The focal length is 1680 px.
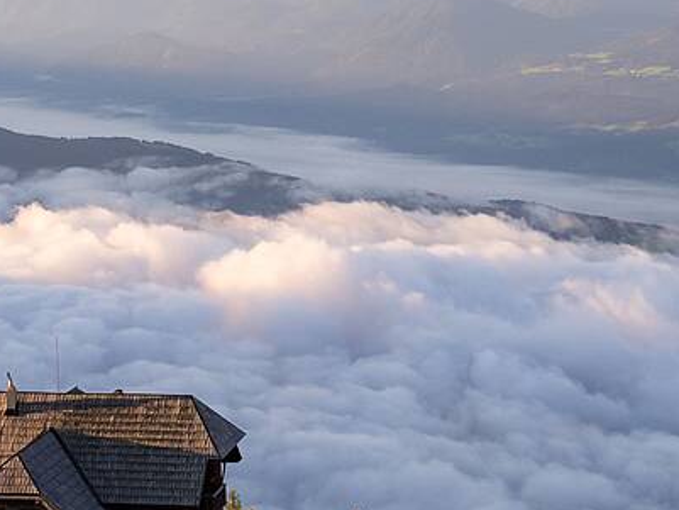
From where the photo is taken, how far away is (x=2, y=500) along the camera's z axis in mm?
60102

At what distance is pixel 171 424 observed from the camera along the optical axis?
63.4 metres

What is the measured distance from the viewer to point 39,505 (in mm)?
59852

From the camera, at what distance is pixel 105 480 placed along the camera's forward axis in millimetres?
62502
